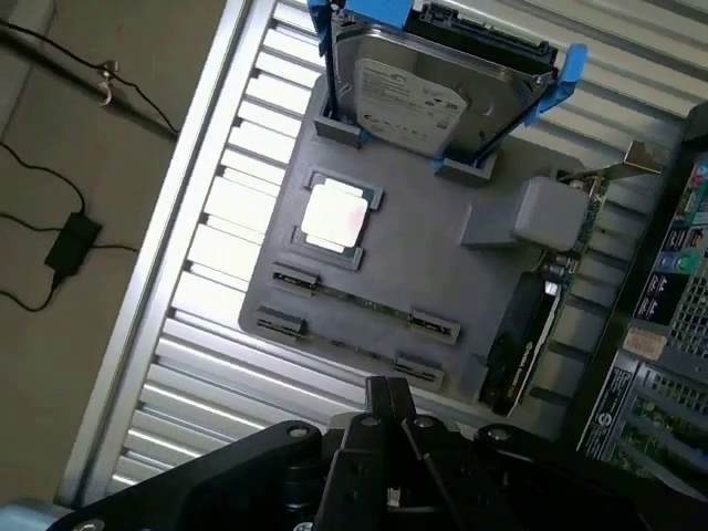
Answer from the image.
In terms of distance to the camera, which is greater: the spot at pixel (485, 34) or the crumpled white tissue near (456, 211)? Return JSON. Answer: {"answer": null}
Any grey holder in view? Return JSON. Answer: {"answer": true}
